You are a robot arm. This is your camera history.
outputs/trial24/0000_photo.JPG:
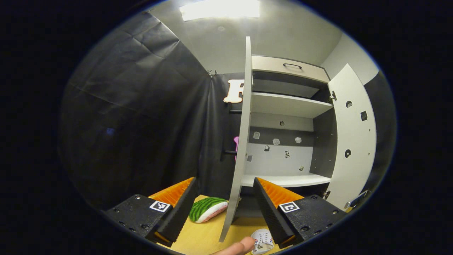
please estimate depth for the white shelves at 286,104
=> It's 21.4 inches away.
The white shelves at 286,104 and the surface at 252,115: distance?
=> 10.1 inches or so.
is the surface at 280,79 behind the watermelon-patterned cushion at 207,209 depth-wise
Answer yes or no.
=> Yes.
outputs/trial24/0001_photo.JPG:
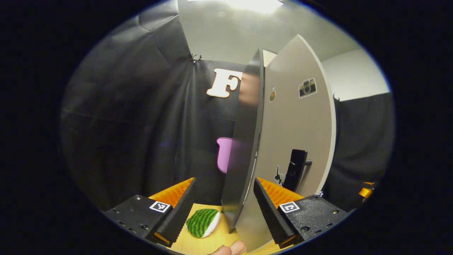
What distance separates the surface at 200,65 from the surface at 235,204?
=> approx 45.7 inches
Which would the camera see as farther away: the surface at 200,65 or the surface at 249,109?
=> The surface at 200,65.
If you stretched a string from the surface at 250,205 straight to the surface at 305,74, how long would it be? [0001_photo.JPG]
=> My estimate is 16.6 inches.
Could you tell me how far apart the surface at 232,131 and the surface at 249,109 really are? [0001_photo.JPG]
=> approx 16.9 inches
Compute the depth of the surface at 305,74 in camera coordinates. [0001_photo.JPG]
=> Somewhere near 6.4 inches.
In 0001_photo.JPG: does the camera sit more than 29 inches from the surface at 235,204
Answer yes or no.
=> No.
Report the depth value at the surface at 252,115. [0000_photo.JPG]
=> That's 29.1 inches.
